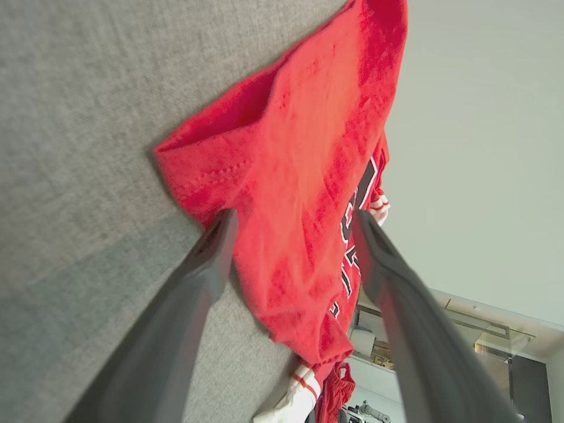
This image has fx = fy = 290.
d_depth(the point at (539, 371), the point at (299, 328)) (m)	3.215
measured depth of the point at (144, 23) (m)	0.067
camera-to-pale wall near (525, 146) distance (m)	0.559
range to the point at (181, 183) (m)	0.087
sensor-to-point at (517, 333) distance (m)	3.407
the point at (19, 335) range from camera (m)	0.065
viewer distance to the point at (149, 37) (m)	0.069
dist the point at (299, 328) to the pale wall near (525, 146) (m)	0.654
